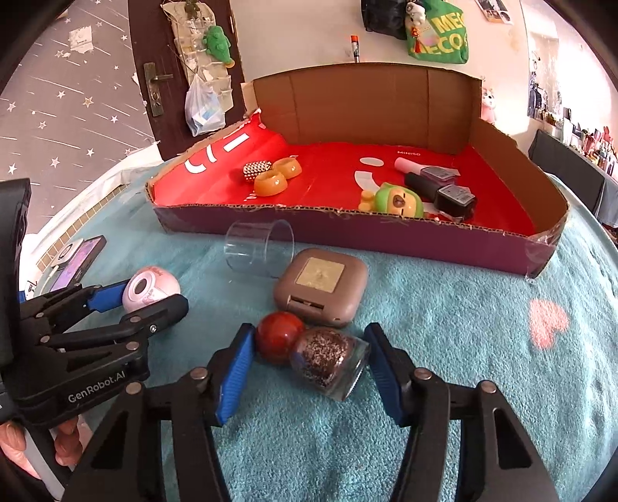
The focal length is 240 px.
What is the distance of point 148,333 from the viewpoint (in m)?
0.112

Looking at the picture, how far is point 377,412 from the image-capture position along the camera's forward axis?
93mm

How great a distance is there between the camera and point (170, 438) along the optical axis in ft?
0.287

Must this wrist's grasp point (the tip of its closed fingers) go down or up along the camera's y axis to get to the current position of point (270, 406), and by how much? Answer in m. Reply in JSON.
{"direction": "down", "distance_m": 0.032}

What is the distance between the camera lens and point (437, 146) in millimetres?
293

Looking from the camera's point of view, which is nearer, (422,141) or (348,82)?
(348,82)

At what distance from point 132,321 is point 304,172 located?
0.797 ft

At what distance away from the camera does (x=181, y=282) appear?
172 millimetres

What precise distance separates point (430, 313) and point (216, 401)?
12.1 cm

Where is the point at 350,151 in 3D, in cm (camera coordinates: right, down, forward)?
(6.1, -17.4, 31.7)

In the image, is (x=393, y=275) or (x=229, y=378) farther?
(x=393, y=275)

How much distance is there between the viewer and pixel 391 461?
7.5 centimetres

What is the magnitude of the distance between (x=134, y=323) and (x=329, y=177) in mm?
236

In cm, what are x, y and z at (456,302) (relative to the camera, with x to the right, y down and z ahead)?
(9.3, 2.1, 12.9)

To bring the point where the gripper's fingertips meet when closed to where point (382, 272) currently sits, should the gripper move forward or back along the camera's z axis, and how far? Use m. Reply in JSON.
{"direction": "forward", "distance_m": 0.024}

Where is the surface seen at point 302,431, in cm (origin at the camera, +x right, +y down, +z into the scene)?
(-0.4, 7.6, 9.2)

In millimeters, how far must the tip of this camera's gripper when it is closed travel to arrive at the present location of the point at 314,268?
38

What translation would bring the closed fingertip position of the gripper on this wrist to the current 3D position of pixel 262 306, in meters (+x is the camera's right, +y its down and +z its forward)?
(-0.031, -0.012, 0.018)

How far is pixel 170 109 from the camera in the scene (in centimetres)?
70.7

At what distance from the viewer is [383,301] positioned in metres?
0.138

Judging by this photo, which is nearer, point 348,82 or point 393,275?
point 393,275

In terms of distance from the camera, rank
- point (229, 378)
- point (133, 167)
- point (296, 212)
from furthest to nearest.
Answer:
point (133, 167) > point (296, 212) > point (229, 378)

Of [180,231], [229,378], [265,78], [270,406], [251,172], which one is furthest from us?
[265,78]

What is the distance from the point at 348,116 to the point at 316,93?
6.4cm

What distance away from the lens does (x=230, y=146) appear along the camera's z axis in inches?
11.78

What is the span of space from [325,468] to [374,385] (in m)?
0.047

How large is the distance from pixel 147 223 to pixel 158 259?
0.107 m
